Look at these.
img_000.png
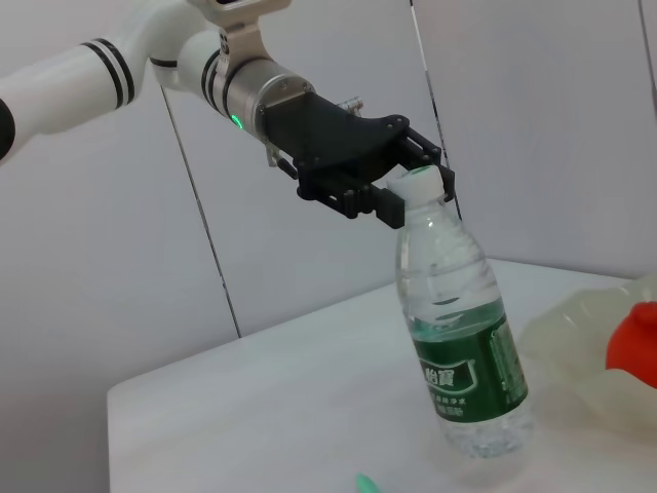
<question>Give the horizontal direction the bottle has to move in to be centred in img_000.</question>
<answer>left</answer>
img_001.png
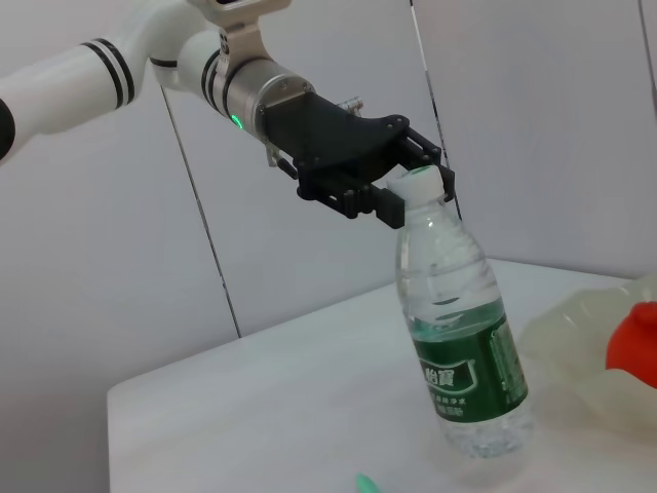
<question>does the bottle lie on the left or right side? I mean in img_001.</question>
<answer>right</answer>
